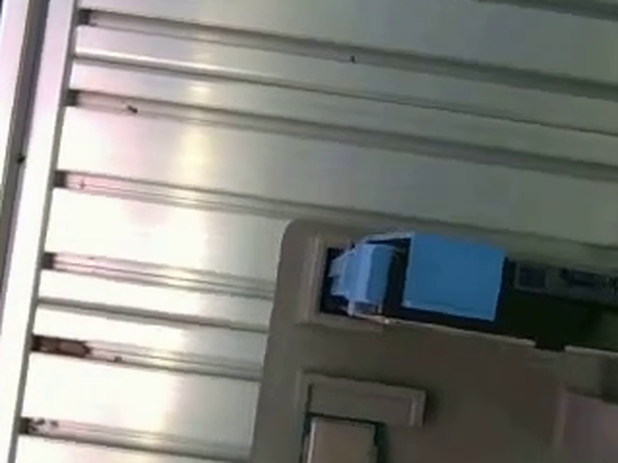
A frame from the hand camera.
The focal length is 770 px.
Query: If I drew a straight line from the disk near (535, 305) to the small square chip near (341, 462), how long would it be? Roughly is fine.
Result: 16cm
Query: distance from camera to the small square chip near (341, 462)? Roughly is fine.
Result: 35cm
Query: How far would I have to move to get from point (316, 252) to point (49, 24) in a straight line? Roughly is fine.
Result: 18cm
Query: which one closer to camera, point (365, 310) or point (243, 431)?
Result: point (365, 310)
Query: Give the depth of the disk near (535, 305) relative to the camera. Roughly is fine.
Result: 22cm
Query: Give me the range from the camera to point (49, 24). Roughly is fine.
Result: 37cm
Query: How far is point (444, 349) from where the picture was taken? Roughly is fine.
Result: 36cm
Query: If I drew a straight line from point (516, 423) to point (365, 310), how long would it be? Roughly is fine.
Result: 17cm
